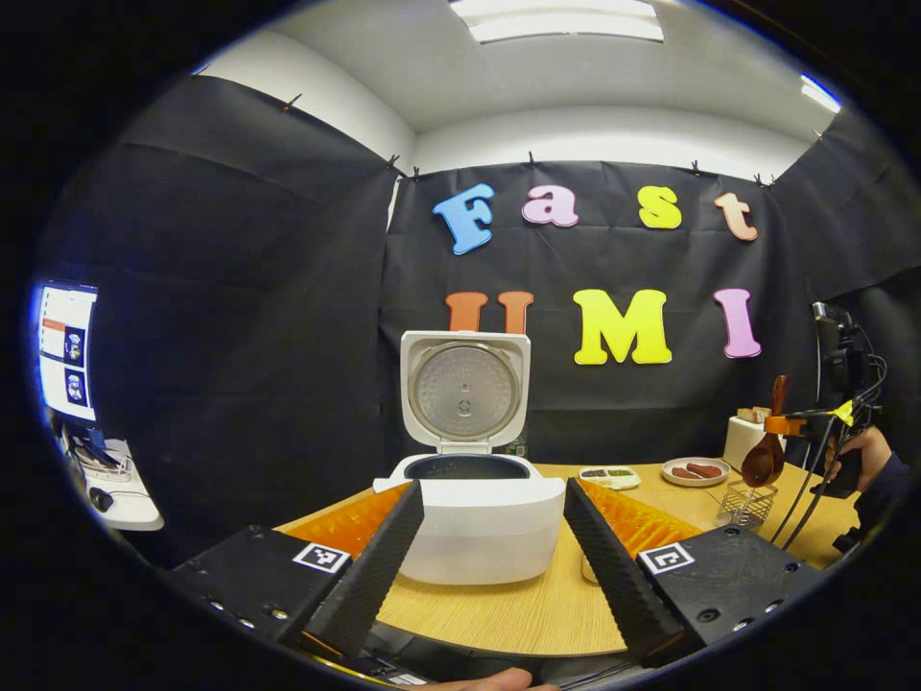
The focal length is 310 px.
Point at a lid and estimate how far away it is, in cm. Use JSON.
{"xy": [462, 366], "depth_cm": 54.8}
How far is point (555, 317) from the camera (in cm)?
106.1
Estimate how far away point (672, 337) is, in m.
0.95
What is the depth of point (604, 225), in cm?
105.3
